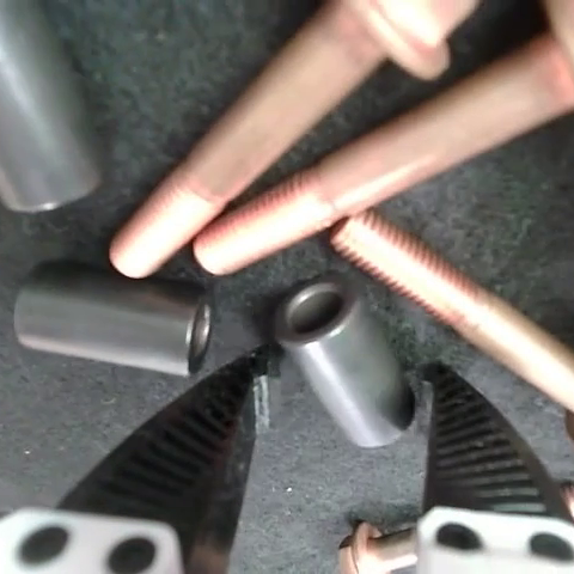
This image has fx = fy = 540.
- I'm curious how wide the short dark-grey metal sleeve near (325, 328) is. In centimetres, please. Roughly is fine.
- I'd say 2 centimeters.
- The copper bolt near (346, 41) or the short dark-grey metal sleeve near (325, 328), which one's closer?
- The closer one is the copper bolt.
- Estimate how far the short dark-grey metal sleeve near (325, 328) lies from the copper bolt near (346, 41) in the physical scene. In centimetres, please. Roughly is fine.
- Best guess: 6 centimeters.
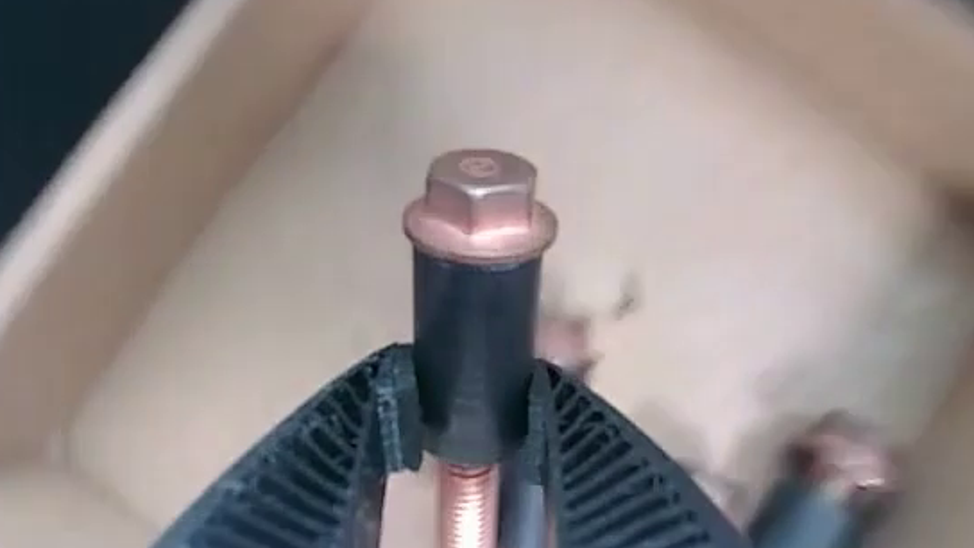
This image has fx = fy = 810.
- I'm curious how wide the dark metal sleeve near (477, 312) is. In centimetres, please. Roughly is fine.
- I'd say 2 centimeters.
- The box near (790, 138) or the dark metal sleeve near (477, 312), which one's closer?
- The closer one is the dark metal sleeve.
- Estimate how far the dark metal sleeve near (477, 312) lies from the box near (790, 138) in the physical scene. In centimetres, please. Roughly is fine.
- Best guess: 9 centimeters.
